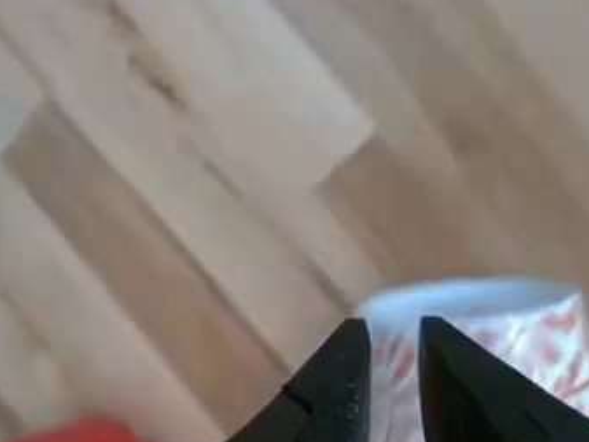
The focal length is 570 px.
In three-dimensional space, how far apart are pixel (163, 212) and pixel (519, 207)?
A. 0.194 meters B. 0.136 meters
B
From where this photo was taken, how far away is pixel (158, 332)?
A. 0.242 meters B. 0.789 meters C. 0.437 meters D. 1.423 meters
A
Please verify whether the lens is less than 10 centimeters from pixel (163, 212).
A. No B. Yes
A
